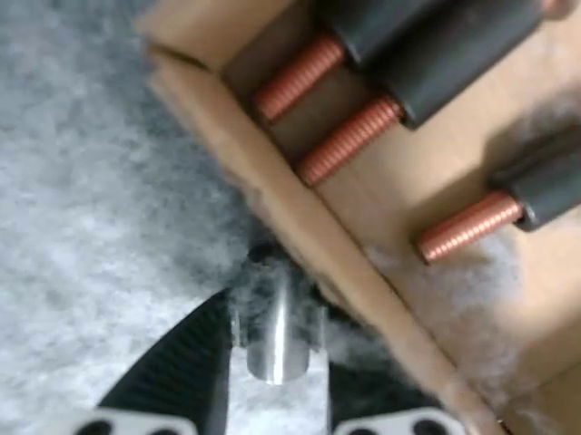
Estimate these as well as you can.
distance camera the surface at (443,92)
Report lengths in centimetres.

It's 8.1 cm away.

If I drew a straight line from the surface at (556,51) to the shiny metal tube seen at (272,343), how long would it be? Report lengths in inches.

Close to 3.7 in.

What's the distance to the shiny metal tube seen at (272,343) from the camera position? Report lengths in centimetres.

9.8 cm or so.

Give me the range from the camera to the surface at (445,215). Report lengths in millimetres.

The camera is 104 mm from the surface at (445,215).

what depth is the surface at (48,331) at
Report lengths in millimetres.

Close to 102 mm.

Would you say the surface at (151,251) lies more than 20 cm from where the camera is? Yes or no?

No

